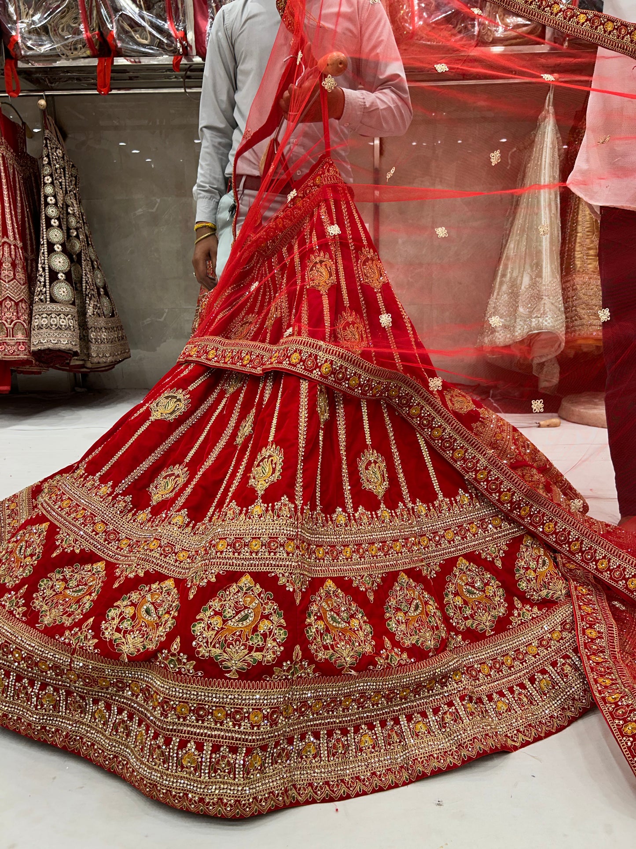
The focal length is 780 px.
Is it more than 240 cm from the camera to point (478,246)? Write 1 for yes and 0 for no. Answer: 0
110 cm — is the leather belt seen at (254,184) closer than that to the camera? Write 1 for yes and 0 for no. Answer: 0
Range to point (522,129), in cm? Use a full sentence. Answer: The range from the camera to point (522,129) is 189.5 cm.
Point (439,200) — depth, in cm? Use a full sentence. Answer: The camera sees point (439,200) at a depth of 189.8 cm.
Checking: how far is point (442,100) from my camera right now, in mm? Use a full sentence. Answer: The range from the camera to point (442,100) is 1891 mm.
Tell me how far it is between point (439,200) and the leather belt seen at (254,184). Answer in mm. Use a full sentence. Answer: Measured in 3D, the distance from point (439,200) to the leather belt seen at (254,184) is 597 mm.
